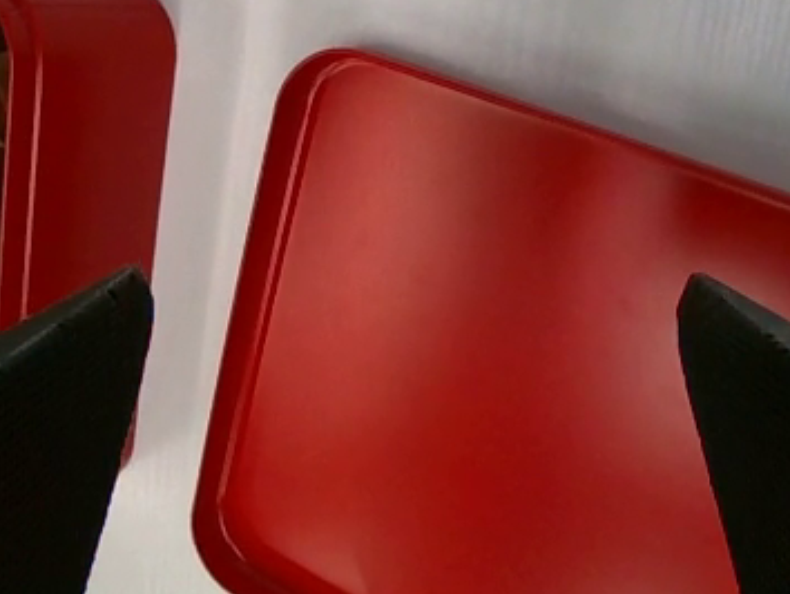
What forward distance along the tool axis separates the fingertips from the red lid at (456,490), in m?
0.014 m along the approach axis.
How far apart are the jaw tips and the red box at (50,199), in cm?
Around 14.0 cm to the red box at (50,199).
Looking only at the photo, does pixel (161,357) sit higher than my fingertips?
No.
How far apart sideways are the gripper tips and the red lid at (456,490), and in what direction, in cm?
Best guess: 1.1 cm right.
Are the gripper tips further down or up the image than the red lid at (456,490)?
In the image, the gripper tips appear further up.
